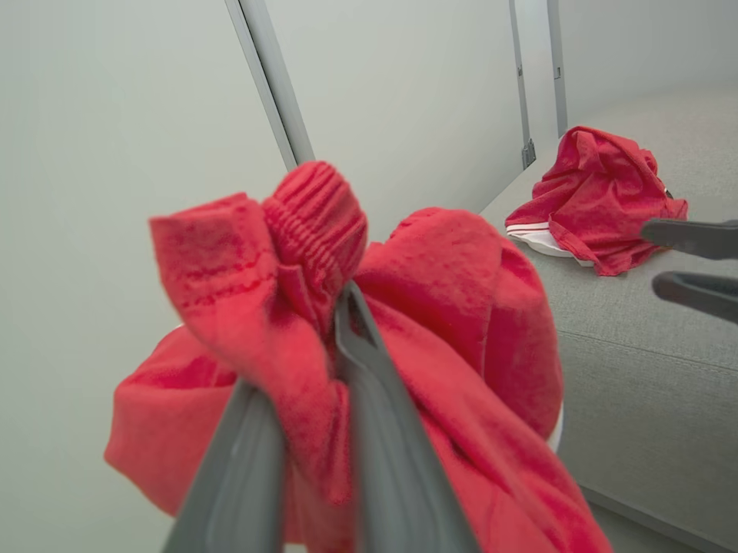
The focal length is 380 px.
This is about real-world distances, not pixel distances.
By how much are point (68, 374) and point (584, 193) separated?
679mm

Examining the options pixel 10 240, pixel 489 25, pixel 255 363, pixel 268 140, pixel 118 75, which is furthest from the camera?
pixel 489 25

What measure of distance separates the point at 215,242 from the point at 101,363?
51.3cm

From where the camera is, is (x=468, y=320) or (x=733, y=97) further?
(x=733, y=97)

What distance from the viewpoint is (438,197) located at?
1069 millimetres

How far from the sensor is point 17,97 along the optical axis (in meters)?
0.357

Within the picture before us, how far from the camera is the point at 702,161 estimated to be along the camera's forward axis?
0.603 meters

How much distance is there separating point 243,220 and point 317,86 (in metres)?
0.710

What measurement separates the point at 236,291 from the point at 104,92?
51.8 centimetres

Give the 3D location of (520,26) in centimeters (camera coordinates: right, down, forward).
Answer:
(53.7, -88.8, 134.3)

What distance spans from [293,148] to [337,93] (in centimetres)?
16.2

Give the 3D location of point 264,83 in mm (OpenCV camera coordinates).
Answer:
(-175, -324, 601)

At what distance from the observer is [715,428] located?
1.164 ft

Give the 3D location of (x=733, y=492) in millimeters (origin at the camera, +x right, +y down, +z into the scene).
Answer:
(336, 200, 365)

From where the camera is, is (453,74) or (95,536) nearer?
(95,536)

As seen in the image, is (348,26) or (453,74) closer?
(348,26)

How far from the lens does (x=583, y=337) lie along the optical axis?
0.427 metres

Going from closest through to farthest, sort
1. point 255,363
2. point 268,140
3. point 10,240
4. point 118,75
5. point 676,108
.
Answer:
point 255,363, point 10,240, point 118,75, point 268,140, point 676,108

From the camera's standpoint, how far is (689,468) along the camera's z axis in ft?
1.261

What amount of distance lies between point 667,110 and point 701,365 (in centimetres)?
75.7

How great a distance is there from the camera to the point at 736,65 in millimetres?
1071

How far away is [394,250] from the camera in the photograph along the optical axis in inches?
4.35

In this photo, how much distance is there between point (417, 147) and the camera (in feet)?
3.164
